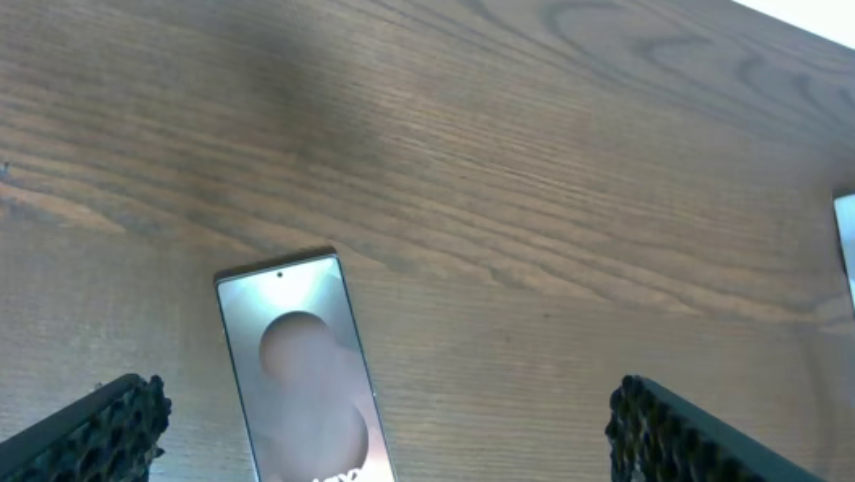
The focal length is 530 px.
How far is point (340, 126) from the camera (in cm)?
36.6
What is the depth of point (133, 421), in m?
0.09
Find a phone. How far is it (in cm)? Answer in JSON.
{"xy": [285, 308], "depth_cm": 31.3}
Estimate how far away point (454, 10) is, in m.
0.43
